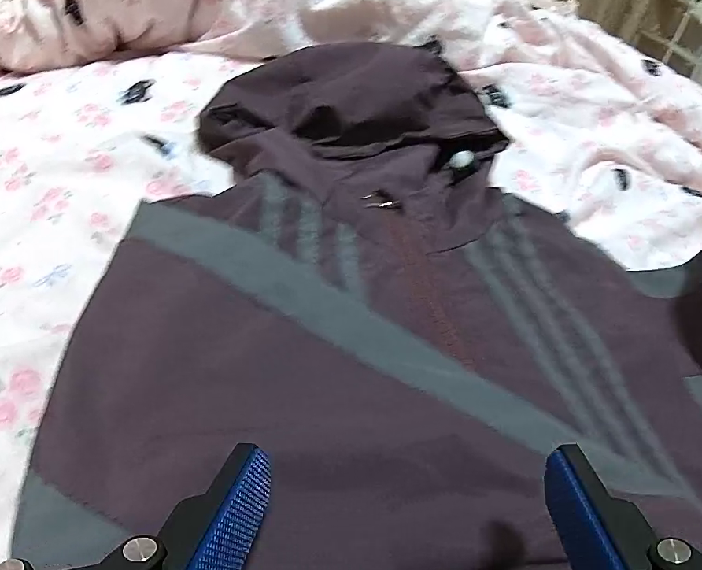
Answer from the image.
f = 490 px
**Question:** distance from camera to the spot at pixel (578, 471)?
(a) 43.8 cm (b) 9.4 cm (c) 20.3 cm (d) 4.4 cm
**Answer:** (b) 9.4 cm

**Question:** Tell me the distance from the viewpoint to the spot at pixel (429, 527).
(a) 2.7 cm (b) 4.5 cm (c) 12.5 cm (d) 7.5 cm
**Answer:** (c) 12.5 cm

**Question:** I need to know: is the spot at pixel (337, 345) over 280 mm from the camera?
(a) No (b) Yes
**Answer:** (a) No

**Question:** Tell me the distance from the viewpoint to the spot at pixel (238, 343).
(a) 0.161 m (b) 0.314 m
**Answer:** (a) 0.161 m

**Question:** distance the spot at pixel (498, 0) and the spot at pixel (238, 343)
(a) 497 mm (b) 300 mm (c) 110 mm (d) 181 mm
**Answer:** (a) 497 mm

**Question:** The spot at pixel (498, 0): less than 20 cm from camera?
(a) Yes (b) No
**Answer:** (b) No

